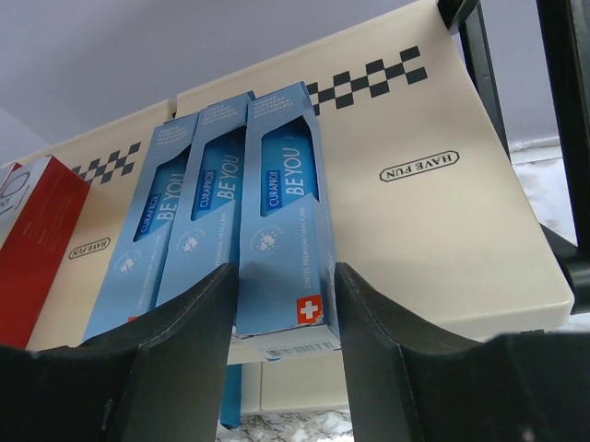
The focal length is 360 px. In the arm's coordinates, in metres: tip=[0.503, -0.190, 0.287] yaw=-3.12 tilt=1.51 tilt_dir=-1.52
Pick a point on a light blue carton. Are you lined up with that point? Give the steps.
Light blue carton: pixel (286, 318)
Where the gripper would land if lowered straight down: (282, 270)
Gap right in the picture ≈ 0.004 m
Gap up in the picture ≈ -0.022 m
Picture right, in the arm's axes = (cos(yaw), sin(yaw)) = (cos(-3.12), sin(-3.12)) = (-1.000, -0.022)
Picture up, in the arm's axes = (-sin(yaw), cos(yaw)) = (0.022, -1.000)
Move = gap right · picture right + gap up · picture up = 0.004 · (-1.000, -0.022) + (-0.022) · (0.022, -1.000) = (-0.004, 0.022) m
New position = tip + move = (0.503, -0.190) + (-0.004, 0.022) = (0.499, -0.168) m
Length of the move = √((-0.004)² + 0.022²) = 0.022 m
Lined up (within 0.02 m)? 0.022 ≥ 0.02, so no
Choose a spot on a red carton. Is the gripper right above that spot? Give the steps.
Red carton: pixel (43, 193)
Where the gripper would land if lowered straight down: (282, 270)
Gap right in the picture ≈ -0.200 m
Gap up in the picture ≈ 0.105 m
Picture right, in the arm's axes = (cos(yaw), sin(yaw)) = (cos(-3.12), sin(-3.12)) = (-1.000, -0.022)
Picture up, in the arm's axes = (-sin(yaw), cos(yaw)) = (0.022, -1.000)
Move = gap right · picture right + gap up · picture up = -0.200 · (-1.000, -0.022) + 0.105 · (0.022, -1.000) = (0.202, -0.101) m
New position = tip + move = (0.503, -0.190) + (0.202, -0.101) = (0.705, -0.291) m
Length of the move = √(0.202² + (-0.101)²) = 0.226 m
Lined up (within 0.02 m)? 0.226 ≥ 0.02, so no
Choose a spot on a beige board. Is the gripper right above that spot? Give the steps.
Beige board: pixel (109, 152)
Where the gripper would land if lowered straight down: (282, 270)
Gap right in the picture ≈ -0.191 m
Gap up in the picture ≈ 0.177 m
Picture right, in the arm's axes = (cos(yaw), sin(yaw)) = (cos(-3.12), sin(-3.12)) = (-1.000, -0.022)
Picture up, in the arm's axes = (-sin(yaw), cos(yaw)) = (0.022, -1.000)
Move = gap right · picture right + gap up · picture up = -0.191 · (-1.000, -0.022) + 0.177 · (0.022, -1.000) = (0.195, -0.173) m
New position = tip + move = (0.503, -0.190) + (0.195, -0.173) = (0.698, -0.363) m
Length of the move = √(0.195² + (-0.173)²) = 0.261 m
Lined up (within 0.02 m)? 0.261 ≥ 0.02, so no
